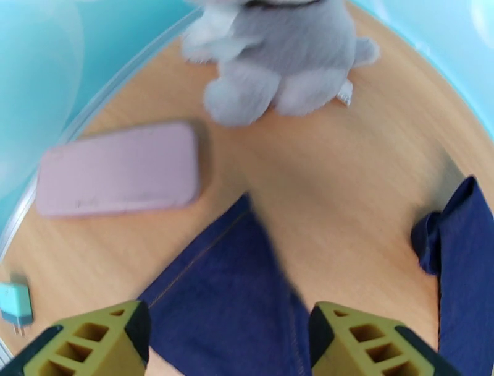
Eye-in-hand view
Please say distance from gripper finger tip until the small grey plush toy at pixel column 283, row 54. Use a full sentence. The gap from the gripper tips to the small grey plush toy at pixel column 283, row 54 is around 0.152 m.
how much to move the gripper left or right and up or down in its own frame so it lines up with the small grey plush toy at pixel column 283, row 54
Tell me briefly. Shift 0.032 m to the right and 0.094 m up.
